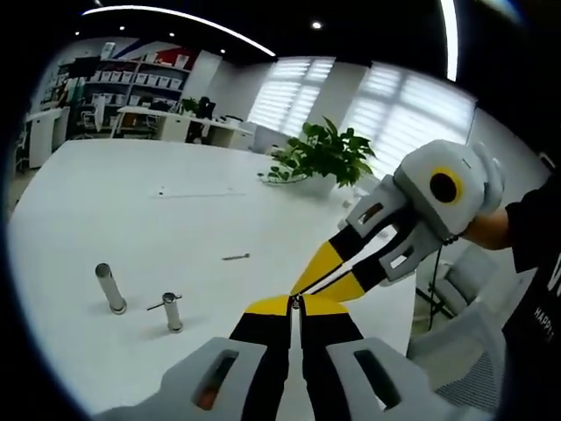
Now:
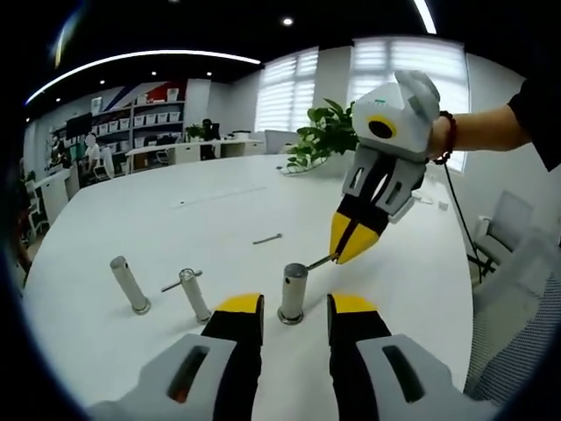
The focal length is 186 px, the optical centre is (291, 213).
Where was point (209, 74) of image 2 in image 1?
[222, 51]
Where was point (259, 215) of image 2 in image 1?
[232, 227]
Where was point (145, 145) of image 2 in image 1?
[139, 104]
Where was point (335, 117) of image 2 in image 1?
[328, 138]
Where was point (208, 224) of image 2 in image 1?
[183, 227]
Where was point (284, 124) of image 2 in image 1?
[277, 122]
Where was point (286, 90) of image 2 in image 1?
[290, 90]
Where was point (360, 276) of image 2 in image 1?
hidden
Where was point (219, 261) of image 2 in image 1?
[190, 272]
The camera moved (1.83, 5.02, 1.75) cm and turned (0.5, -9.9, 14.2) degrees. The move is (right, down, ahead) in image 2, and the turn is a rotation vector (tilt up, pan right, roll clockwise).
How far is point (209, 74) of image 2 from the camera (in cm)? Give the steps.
In image 1: (222, 51)
Lens distortion: too large to triangulate
Depth by eye ≈ 396.6 cm
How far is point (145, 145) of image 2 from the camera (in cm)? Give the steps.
In image 1: (139, 104)
Lens distortion: too large to triangulate
Depth by eye ≈ 350.1 cm
